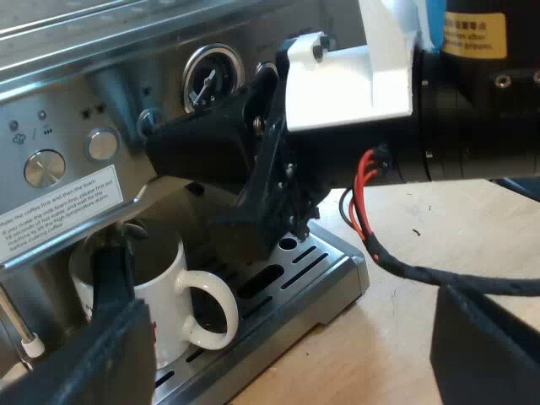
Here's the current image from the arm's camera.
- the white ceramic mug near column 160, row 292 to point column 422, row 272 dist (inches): 8.5
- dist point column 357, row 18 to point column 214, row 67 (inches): 5.0
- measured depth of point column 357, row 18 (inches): 14.3
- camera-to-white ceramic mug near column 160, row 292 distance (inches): 14.2
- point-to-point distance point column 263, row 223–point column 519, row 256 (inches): 19.6
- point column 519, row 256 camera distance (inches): 23.2
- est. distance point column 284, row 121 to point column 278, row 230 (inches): 1.8
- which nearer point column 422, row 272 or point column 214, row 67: point column 422, row 272
